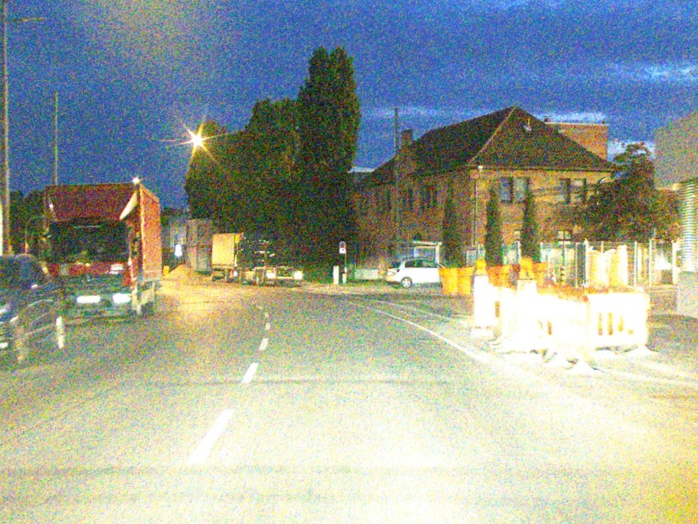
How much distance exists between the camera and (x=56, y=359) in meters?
20.5

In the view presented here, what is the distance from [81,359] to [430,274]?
45740 millimetres

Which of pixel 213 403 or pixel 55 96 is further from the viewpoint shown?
pixel 55 96

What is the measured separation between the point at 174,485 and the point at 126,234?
79.6ft

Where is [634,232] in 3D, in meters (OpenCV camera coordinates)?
(16.88, -1.65, 68.23)

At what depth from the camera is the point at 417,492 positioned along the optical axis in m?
7.84

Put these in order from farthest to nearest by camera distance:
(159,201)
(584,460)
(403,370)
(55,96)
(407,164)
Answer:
(407,164), (55,96), (159,201), (403,370), (584,460)

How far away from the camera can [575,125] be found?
260 ft

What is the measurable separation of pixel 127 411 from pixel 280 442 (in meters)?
2.98

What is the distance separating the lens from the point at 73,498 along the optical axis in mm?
7770

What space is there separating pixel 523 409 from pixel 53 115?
195 ft

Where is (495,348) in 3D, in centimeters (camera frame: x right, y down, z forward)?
(268, 150, 2128)

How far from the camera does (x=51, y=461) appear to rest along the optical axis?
30.5 ft

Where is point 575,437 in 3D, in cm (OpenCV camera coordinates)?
(203, 150, 1036)

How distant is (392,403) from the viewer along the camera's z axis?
41.8ft

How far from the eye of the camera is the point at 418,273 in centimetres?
6476

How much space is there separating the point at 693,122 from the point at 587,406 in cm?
1896

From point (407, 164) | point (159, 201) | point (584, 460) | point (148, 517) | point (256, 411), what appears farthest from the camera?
point (407, 164)

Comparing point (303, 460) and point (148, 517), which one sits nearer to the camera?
point (148, 517)

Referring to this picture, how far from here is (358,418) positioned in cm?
1138

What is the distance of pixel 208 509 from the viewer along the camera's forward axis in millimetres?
7291

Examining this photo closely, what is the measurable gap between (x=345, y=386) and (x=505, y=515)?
7562 millimetres

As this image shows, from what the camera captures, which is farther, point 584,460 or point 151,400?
point 151,400
